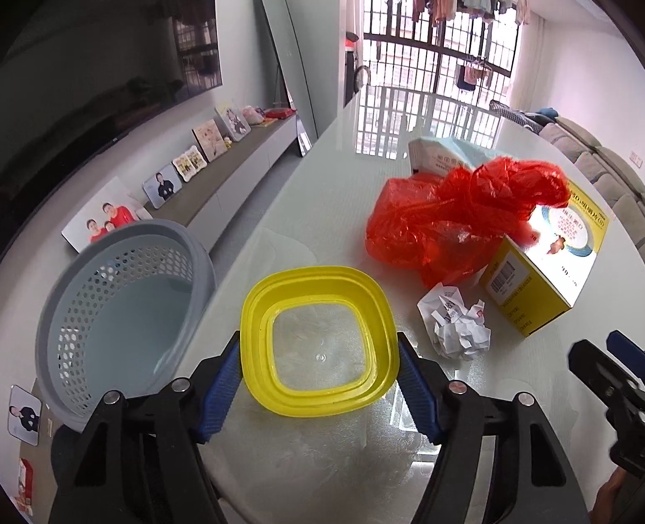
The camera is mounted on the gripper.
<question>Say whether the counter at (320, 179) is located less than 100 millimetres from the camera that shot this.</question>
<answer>no</answer>
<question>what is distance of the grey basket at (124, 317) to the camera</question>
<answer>304 millimetres</answer>
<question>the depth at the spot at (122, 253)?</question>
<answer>276 millimetres</answer>
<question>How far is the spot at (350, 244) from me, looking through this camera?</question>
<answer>206 millimetres</answer>
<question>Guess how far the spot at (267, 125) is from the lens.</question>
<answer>1390 millimetres</answer>
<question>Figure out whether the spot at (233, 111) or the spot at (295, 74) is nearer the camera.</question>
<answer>the spot at (233, 111)</answer>
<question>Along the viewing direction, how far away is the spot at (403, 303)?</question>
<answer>169 millimetres</answer>
